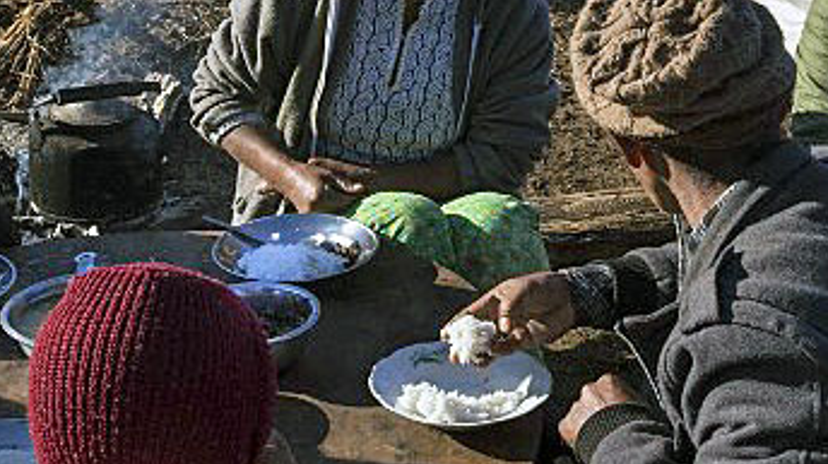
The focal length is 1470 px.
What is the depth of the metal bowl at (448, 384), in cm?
260.5
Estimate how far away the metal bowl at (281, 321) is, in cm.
271.9
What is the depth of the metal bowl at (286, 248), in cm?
314.3
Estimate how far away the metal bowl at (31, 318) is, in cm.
277.7
